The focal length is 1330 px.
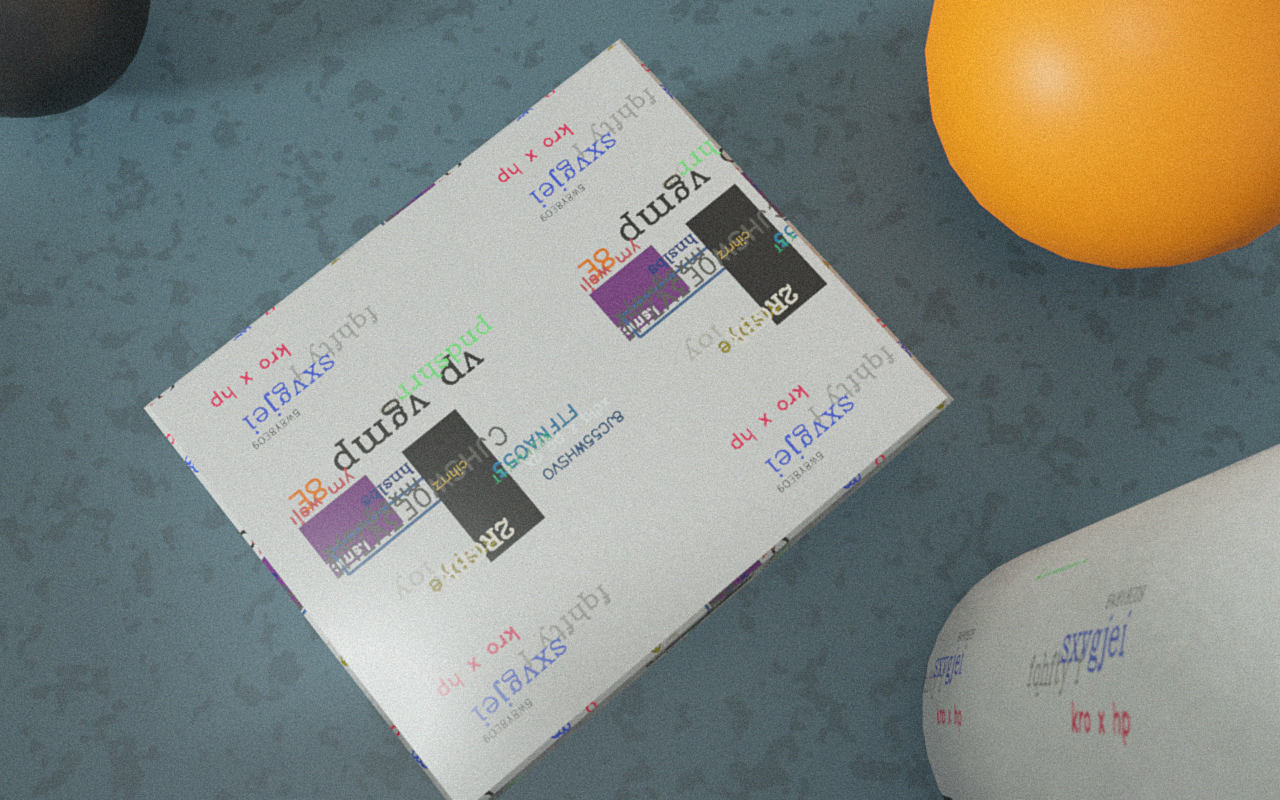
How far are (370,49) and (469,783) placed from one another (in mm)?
127

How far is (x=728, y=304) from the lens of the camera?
19.2 centimetres

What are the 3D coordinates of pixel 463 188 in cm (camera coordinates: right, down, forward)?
(-2.6, -3.1, 19.7)

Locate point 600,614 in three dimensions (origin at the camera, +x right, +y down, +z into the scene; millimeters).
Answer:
(-5, 29, 182)

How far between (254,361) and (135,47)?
0.210 feet

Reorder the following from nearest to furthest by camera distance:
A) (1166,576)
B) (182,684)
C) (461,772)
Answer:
1. (1166,576)
2. (461,772)
3. (182,684)

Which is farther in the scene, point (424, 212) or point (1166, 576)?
point (424, 212)

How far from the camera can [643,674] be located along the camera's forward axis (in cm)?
20.8

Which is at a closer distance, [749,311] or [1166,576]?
[1166,576]

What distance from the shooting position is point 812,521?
188 millimetres

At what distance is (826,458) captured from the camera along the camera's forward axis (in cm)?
18.7

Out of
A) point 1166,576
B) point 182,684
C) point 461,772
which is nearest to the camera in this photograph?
point 1166,576

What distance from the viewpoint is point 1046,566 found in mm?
160

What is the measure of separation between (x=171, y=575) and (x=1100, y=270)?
15.9cm

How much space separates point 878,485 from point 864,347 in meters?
0.032

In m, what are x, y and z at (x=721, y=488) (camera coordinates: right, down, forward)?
(0.011, 0.012, 0.186)

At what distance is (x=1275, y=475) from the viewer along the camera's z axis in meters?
0.101

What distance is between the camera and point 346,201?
22.6 centimetres

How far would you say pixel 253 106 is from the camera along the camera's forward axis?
0.231 meters

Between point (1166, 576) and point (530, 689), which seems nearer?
point (1166, 576)

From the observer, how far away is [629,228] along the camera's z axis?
19.5 cm

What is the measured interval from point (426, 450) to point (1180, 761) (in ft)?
0.376

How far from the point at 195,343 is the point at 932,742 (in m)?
0.133
